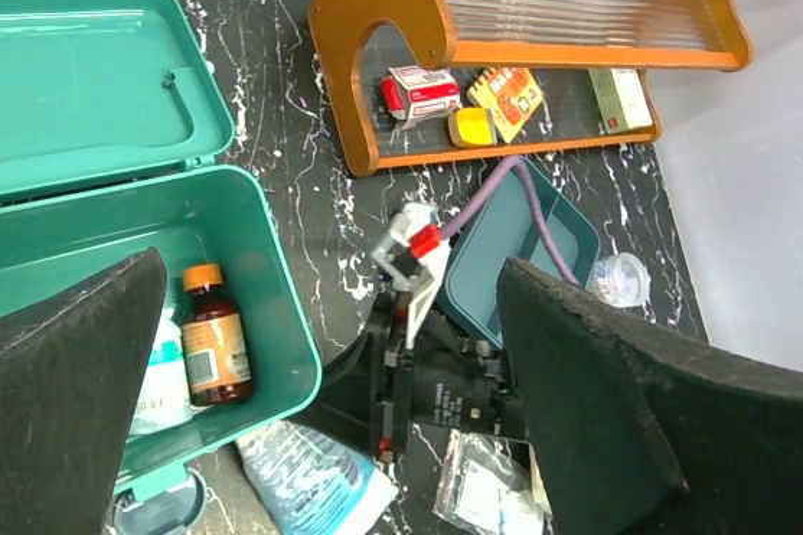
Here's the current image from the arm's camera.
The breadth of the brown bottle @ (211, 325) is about 1.7 in.
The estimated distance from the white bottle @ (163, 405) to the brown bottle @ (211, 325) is 2.4 in.
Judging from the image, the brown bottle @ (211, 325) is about 3.8 in long.
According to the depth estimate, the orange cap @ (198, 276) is 16.4 in from the camera.
